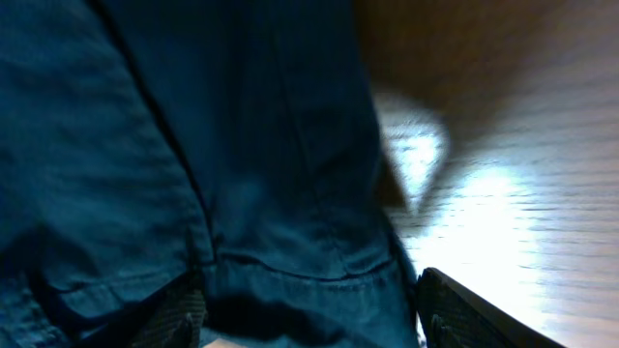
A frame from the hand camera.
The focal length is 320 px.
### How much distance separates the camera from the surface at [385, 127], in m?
about 0.080 m

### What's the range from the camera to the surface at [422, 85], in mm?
about 71 mm

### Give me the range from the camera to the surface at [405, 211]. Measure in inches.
about 3.8 in

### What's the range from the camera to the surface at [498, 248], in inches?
about 3.8 in

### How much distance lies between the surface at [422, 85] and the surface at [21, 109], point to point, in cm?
about 11.5 cm

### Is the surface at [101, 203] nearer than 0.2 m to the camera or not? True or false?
true

